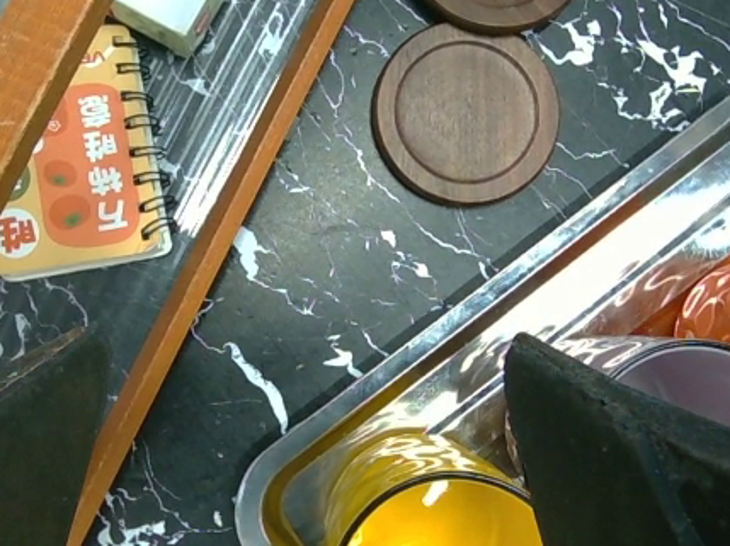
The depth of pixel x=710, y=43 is 34.2 centimeters.
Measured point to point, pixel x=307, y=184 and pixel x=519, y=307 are 11.7 centimeters apart.
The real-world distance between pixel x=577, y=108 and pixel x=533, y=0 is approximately 5.6 centimeters.
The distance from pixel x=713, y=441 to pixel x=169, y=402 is 26.0 centimeters.
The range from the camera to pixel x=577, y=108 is 33.4 centimeters.
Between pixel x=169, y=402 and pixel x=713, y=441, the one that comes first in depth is pixel x=713, y=441.
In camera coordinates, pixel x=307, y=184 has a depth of 31.8 centimeters.
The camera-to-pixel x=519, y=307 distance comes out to 32.5 centimeters.
